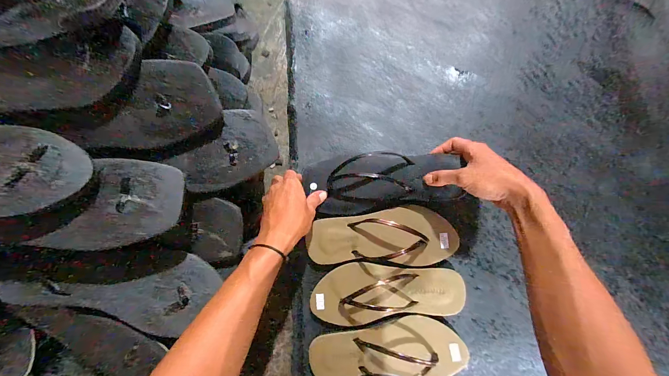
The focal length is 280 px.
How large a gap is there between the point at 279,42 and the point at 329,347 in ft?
1.784

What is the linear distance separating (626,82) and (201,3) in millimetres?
718

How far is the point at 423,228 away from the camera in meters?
0.448

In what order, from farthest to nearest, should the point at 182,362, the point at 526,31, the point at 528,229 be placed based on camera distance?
1. the point at 526,31
2. the point at 528,229
3. the point at 182,362

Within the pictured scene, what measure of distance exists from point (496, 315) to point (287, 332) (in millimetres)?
337

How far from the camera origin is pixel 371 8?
1.810 ft

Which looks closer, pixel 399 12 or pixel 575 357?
pixel 575 357

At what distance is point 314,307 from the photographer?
445 mm

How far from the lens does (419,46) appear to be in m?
0.515

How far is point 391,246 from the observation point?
17.48 inches

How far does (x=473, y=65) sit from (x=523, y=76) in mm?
85

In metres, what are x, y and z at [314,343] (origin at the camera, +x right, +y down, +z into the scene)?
(-0.032, 0.248, 0.449)

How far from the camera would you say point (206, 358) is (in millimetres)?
257

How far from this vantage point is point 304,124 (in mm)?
507

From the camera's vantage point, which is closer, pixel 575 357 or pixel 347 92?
pixel 575 357

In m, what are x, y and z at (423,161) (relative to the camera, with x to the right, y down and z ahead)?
(0.137, -0.041, 0.435)

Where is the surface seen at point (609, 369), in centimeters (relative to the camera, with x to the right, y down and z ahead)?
(24.4, 16.1, 25.1)

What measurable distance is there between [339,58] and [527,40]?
0.333 metres

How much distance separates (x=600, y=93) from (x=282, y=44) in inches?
21.58

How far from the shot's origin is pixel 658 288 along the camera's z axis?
417 millimetres

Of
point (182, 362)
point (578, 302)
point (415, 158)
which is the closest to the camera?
point (182, 362)

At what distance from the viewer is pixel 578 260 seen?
296 mm
